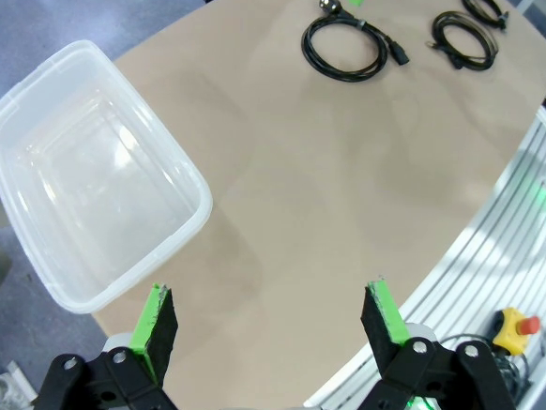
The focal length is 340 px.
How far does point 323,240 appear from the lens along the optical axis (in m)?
0.45

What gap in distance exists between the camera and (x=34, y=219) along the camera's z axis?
0.36 m

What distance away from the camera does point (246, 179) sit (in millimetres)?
468

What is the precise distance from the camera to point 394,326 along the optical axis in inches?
4.12

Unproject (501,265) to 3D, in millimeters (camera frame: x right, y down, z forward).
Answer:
(497, 131, 614)

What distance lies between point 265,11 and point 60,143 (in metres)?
0.43

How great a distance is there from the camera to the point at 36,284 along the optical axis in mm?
1228

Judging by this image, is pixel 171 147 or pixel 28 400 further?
pixel 28 400

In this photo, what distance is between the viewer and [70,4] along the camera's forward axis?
1.69m

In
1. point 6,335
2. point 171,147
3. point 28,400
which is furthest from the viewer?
point 6,335

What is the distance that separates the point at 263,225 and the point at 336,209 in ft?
0.34

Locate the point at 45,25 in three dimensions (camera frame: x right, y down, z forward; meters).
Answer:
(-1.486, -1.173, 1.639)

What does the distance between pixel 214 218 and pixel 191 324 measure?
0.14 m

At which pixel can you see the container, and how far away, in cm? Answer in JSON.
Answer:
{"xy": [92, 178], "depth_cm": 44.8}

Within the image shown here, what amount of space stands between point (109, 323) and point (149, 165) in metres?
0.23

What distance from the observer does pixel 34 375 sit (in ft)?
3.63

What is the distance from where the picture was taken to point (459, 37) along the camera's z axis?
1.940 ft

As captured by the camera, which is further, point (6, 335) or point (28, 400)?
point (6, 335)
